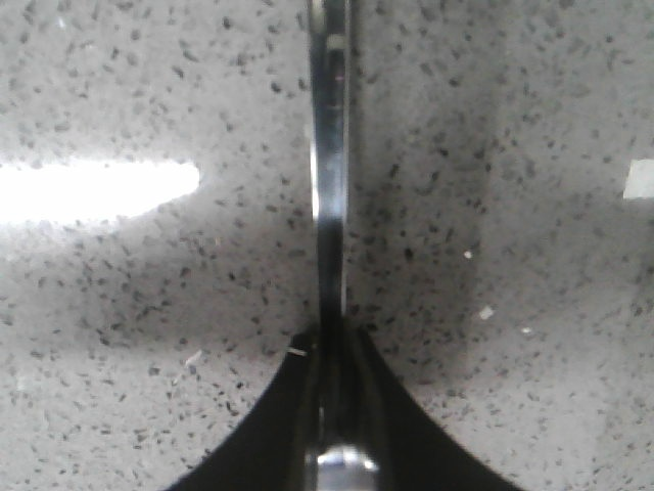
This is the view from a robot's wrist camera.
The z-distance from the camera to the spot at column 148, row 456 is 13 cm.
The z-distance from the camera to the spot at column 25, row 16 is 9 cm.
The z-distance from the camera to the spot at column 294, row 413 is 8 cm.
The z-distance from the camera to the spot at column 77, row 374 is 12 cm.
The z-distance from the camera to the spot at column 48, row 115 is 10 cm.
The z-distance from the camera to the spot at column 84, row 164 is 10 cm.
